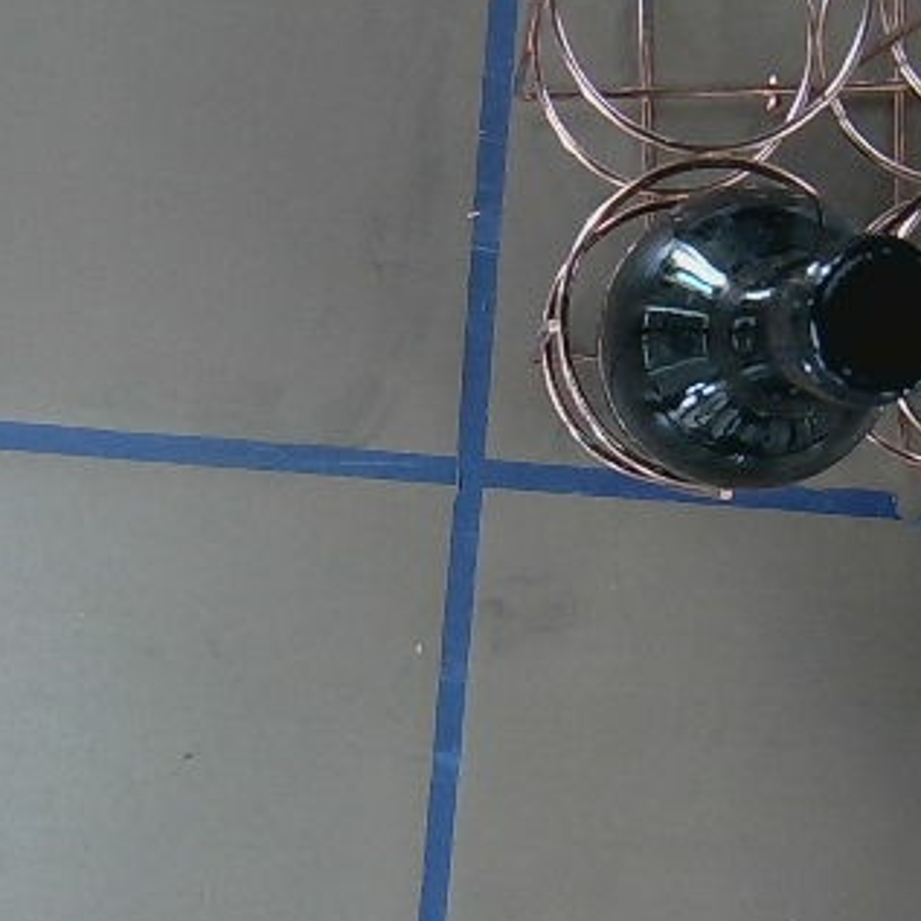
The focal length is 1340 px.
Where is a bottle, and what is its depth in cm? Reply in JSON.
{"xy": [782, 338], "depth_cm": 23.9}
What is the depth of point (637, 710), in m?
0.486
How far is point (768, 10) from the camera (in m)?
0.458
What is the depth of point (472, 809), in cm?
48.8
